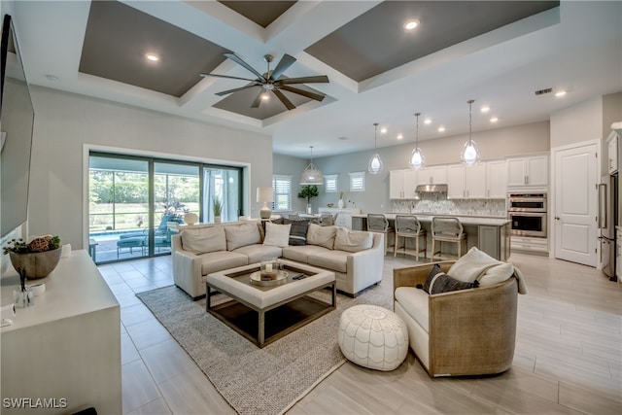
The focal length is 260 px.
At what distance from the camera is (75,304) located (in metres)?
1.38

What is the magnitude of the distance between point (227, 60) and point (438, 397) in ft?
13.6

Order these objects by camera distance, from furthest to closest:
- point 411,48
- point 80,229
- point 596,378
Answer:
point 80,229 > point 411,48 > point 596,378

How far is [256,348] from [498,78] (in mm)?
4711

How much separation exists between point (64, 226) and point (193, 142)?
8.80 ft

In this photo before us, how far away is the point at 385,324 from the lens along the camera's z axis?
200 centimetres

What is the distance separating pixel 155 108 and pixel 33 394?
16.2ft

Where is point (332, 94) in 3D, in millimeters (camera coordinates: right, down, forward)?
(358, -1846, 4215)

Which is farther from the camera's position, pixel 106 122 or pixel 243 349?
pixel 106 122

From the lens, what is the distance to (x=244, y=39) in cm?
278

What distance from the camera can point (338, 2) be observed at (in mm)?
2211

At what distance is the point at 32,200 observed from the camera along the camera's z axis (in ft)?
12.8

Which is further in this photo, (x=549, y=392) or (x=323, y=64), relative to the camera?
(x=323, y=64)

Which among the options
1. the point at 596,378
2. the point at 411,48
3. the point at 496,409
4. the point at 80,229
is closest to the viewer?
the point at 496,409

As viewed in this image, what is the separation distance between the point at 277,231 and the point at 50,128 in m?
3.90

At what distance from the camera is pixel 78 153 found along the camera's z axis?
168 inches

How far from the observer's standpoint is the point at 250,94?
15.4 feet

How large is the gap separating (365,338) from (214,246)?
2.76 m

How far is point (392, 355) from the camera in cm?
193

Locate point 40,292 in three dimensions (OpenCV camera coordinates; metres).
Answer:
(-1.57, 0.49, 1.49)

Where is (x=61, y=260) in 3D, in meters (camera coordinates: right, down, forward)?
(-2.28, 0.49, 2.35)

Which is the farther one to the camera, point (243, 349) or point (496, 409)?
point (243, 349)

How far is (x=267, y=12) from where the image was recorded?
2.61 meters
